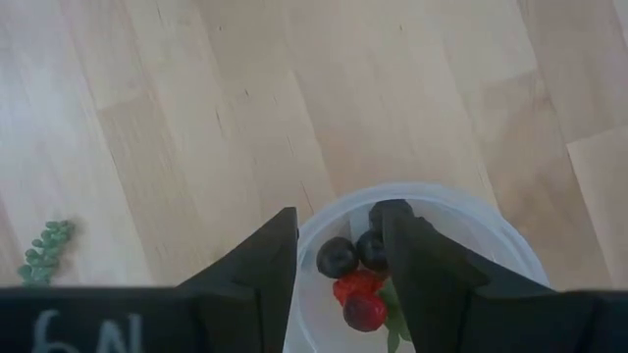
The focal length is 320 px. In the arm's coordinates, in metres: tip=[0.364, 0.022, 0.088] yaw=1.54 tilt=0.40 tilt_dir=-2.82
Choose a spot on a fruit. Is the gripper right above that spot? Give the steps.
Fruit: at (337, 256)
Where the gripper would land: (353, 206)
Offset right in the image: about -0.008 m
Offset up in the image: about -0.026 m
Image right, in the arm's axes = (cos(yaw), sin(yaw)) = (cos(1.54), sin(1.54)) = (0.031, 1.000)
Image up, in the arm's axes = (-sin(yaw), cos(yaw)) = (-1.000, 0.031)
Move = offset right * image right + offset up * image up = -0.008 * (0.031, 1.000) + (-0.026) * (-1.000, 0.031) = (0.026, -0.009) m
Target = tip + move = (0.364, 0.022) + (0.026, -0.009) = (0.390, 0.013) m
Length of the move = sqrt(0.026^2 + (-0.009)^2) = 0.028 m
Lined up (within 0.02 m)? 0.028 >= 0.02, so no
